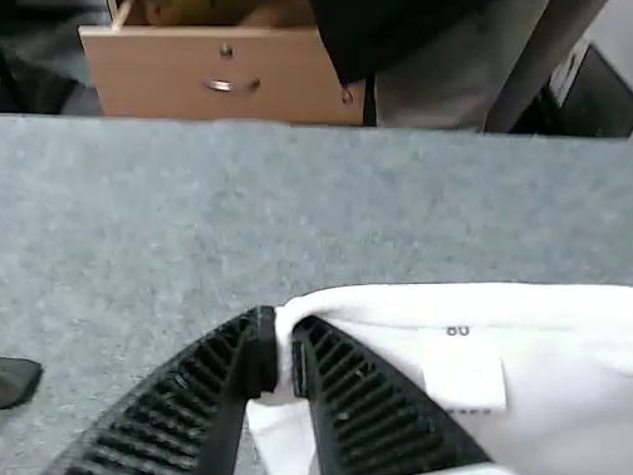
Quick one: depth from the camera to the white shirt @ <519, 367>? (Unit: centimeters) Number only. 14.7
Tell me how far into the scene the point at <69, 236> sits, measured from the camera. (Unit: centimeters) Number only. 48.5
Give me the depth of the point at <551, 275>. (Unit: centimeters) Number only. 41.9
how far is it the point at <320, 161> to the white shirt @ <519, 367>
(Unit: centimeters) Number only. 39.3
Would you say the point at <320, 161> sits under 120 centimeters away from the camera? Yep.
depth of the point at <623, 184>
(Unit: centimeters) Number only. 47.4
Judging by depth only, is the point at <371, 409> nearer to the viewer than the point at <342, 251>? Yep.
